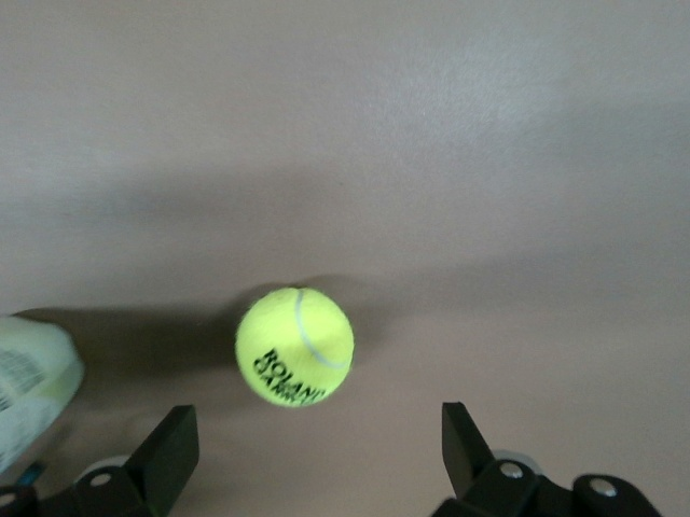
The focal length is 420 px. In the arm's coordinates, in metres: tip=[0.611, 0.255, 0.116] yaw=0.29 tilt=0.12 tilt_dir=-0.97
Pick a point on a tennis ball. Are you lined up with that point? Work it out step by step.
Tennis ball: at (295, 339)
Spot straight below the gripper: (321, 345)
Offset right in the image ≈ -0.013 m
Offset up in the image ≈ 0.004 m
Image right, in the arm's axes = (cos(yaw), sin(yaw)) = (cos(0.29), sin(0.29)) = (0.958, 0.286)
Image up, in the arm's axes = (-sin(yaw), cos(yaw)) = (-0.286, 0.958)
Move = offset right × image right + offset up × image up = -0.013 × (0.958, 0.286) + 0.004 × (-0.286, 0.958) = (-0.014, 0.000) m
Target = tip + move = (0.611, 0.255) + (-0.014, 0.000) = (0.597, 0.255) m
Length of the move = √((-0.014)² + 0.000²) = 0.014 m
Lined up (within 0.02 m)? 0.014 < 0.02, so yes
